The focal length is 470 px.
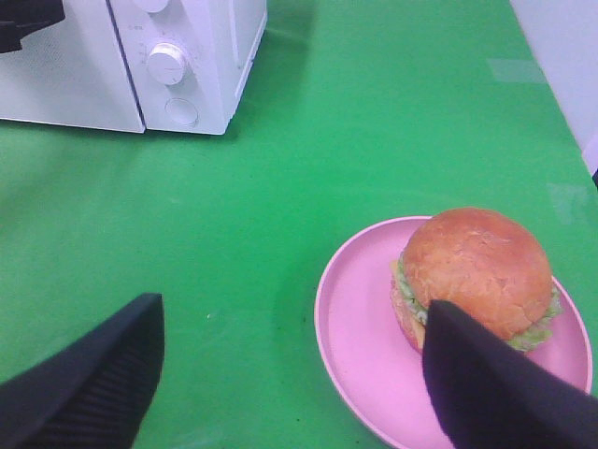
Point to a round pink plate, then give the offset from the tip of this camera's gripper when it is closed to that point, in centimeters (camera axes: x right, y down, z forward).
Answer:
[360,347], offset (4.3, 7.0, 24.9)

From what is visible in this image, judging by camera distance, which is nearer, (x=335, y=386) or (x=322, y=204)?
(x=335, y=386)

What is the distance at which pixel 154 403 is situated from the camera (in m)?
0.104

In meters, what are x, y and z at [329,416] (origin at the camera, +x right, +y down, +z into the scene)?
(0.022, 0.150, 0.339)

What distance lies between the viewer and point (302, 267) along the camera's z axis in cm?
42.4

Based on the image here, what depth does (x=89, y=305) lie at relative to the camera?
1.320 ft

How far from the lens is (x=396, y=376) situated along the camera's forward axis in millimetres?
352

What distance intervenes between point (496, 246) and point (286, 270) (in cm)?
18.4

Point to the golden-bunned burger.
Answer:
(476, 271)

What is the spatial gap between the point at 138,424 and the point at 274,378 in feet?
0.908

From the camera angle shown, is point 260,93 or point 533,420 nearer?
point 533,420

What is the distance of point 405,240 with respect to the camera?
42.6 centimetres

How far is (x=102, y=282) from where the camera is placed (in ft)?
1.368

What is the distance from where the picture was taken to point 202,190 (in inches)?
19.34

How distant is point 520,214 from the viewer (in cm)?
46.6

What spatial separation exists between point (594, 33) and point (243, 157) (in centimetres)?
41.9

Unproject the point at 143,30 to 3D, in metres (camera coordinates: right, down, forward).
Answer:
(-0.147, -0.167, 0.444)

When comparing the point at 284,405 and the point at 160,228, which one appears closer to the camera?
the point at 284,405

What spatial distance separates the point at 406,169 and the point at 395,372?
0.231 meters
